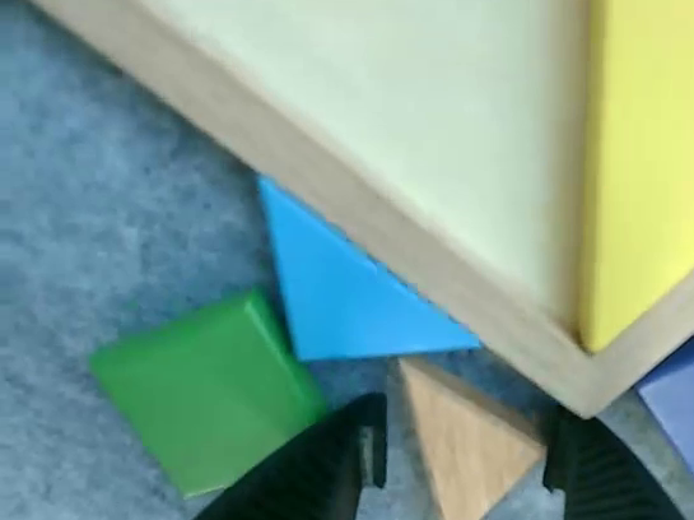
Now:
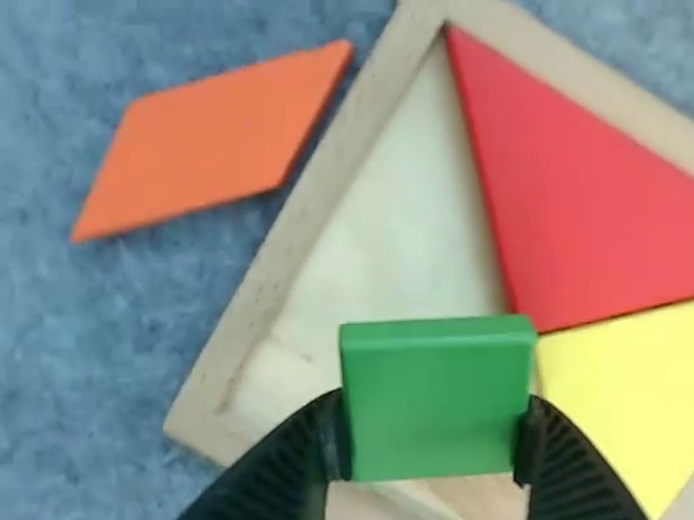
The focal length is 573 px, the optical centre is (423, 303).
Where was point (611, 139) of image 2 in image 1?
out of view
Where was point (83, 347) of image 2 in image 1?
out of view
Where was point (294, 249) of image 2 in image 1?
out of view
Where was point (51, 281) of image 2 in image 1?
out of view
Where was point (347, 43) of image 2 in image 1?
out of view
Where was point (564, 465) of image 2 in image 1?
on the gripper
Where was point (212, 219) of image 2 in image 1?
out of view
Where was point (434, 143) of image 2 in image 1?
out of view
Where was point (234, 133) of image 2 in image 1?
out of view
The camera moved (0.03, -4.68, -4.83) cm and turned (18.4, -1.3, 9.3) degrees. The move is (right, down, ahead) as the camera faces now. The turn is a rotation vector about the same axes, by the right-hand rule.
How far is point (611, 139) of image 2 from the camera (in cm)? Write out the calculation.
In image 1: out of view, so can't triangulate
Depth by eye ~ 12.5 cm
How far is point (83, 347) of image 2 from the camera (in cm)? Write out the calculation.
In image 1: out of view, so can't triangulate
Depth by eye ~ 13.8 cm
